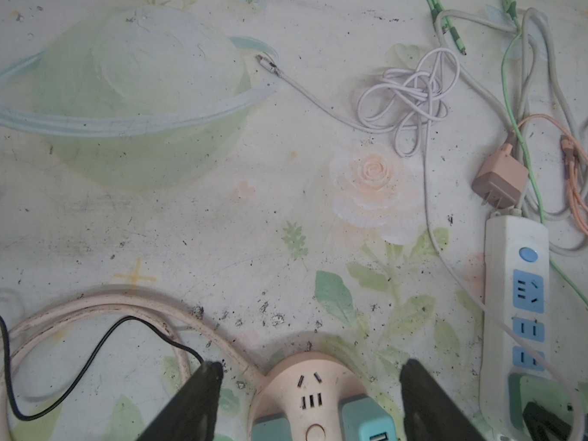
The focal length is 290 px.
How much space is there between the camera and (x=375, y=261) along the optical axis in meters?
0.286

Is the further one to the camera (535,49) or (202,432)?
(535,49)

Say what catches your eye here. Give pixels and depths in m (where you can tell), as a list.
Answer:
- round pink socket hub [311, 408]: 0.225 m
- thin black wire [39, 414]
- counter [176, 233]: 0.269 m

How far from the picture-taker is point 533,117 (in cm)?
33.1

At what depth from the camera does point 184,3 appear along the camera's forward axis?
0.322 metres

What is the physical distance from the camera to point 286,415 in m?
0.221

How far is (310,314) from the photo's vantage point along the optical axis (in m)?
0.268

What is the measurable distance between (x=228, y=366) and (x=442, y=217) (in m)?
0.252

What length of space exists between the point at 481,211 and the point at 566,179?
0.133 m

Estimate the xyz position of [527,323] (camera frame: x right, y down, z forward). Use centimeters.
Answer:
(22.1, 9.1, 26.2)

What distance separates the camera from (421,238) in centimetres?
29.8

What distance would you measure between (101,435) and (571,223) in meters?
0.506

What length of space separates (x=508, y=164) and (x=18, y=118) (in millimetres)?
480

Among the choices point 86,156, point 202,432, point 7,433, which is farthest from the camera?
point 86,156

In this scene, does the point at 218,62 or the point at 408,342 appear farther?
the point at 218,62

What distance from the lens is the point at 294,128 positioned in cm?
30.5

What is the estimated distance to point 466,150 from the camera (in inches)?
12.93

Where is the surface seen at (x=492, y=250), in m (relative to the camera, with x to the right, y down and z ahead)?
(0.208, 0.029, 0.293)
